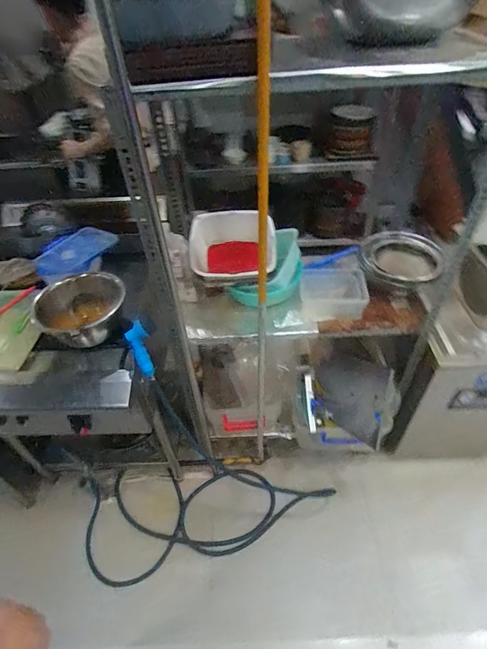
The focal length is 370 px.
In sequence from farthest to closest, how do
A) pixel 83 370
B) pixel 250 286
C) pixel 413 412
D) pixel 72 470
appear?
pixel 72 470
pixel 413 412
pixel 250 286
pixel 83 370

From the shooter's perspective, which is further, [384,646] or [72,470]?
[72,470]

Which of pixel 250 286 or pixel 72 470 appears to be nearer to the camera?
pixel 250 286

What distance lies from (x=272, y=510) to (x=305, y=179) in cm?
115.2

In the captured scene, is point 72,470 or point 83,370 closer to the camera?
point 83,370

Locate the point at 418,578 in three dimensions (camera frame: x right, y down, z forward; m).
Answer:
(0.569, 0.825, 1.200)

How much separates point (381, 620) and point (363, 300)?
100.4 cm

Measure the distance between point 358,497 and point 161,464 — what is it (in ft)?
2.51

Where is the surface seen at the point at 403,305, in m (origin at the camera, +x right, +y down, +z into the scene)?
(0.505, -0.059, 1.171)

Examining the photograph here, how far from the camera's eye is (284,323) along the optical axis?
1124mm

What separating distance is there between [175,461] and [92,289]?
31.13 inches

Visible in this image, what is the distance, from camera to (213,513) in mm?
1396

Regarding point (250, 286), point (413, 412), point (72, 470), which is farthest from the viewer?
point (72, 470)

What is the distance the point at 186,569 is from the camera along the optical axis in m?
1.34

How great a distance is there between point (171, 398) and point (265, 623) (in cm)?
80.8

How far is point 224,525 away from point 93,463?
56.5 centimetres

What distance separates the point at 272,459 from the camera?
151.0 centimetres

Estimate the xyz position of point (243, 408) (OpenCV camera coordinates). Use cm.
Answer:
(-0.1, 33.6, 148.7)

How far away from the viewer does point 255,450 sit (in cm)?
151.0

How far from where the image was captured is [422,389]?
1243mm

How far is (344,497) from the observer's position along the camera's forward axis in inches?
55.17

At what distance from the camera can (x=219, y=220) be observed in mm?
1234

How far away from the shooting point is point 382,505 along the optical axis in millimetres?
1348
